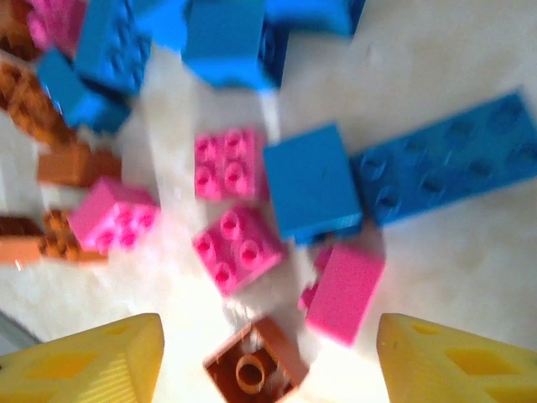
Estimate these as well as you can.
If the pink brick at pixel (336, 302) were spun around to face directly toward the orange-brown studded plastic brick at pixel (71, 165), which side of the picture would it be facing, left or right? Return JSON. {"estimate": "left"}
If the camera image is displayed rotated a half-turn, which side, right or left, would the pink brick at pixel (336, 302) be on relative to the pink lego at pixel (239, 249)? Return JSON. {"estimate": "left"}
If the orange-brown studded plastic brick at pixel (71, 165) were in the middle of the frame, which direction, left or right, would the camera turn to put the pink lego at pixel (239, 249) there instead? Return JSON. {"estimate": "right"}
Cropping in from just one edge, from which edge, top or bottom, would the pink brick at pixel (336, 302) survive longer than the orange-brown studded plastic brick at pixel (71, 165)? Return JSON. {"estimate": "top"}
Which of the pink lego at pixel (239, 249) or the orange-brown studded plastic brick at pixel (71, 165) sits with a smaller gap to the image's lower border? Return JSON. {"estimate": "the pink lego"}
